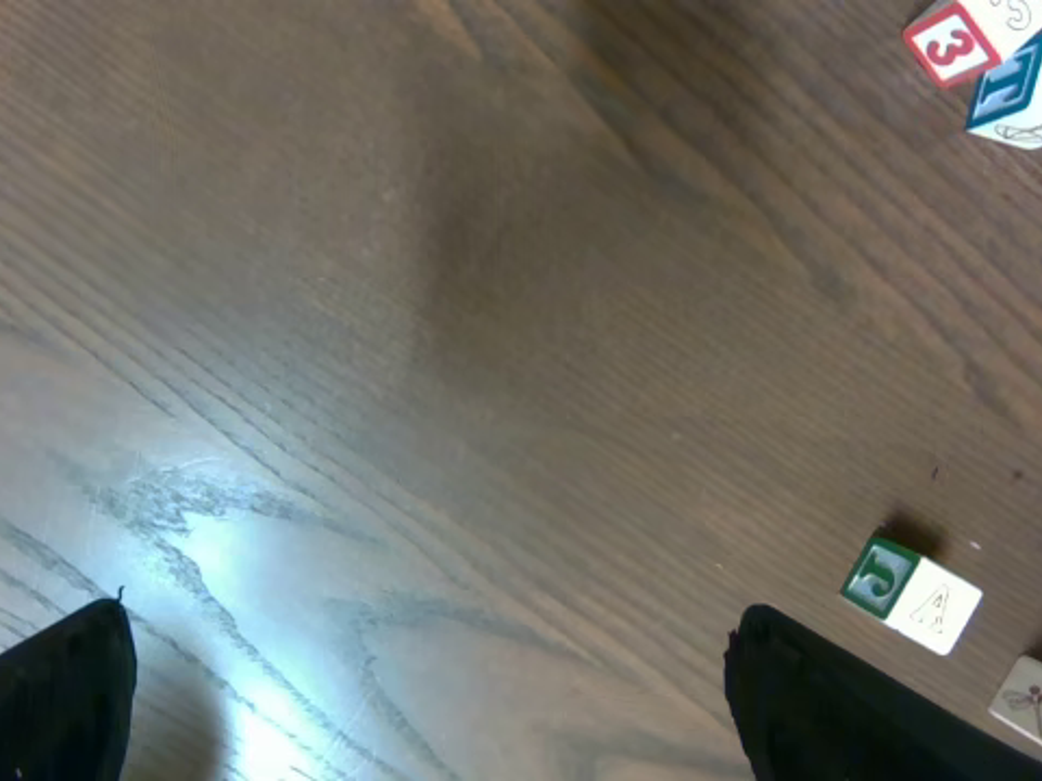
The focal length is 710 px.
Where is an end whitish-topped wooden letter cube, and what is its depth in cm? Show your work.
Pixel: (921, 599)
Edge pixels: (893, 625), (930, 559)
Size in pixels = √((930 − 893)² + (625 − 559)²) = 76 px
Physical size ≈ 2.9 cm
Depth = focal length × physical size / size in pixels = 710 × 2.9 / 76 = 27.1 cm
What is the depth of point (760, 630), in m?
0.088
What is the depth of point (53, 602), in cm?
27.2
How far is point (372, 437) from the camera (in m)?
0.278
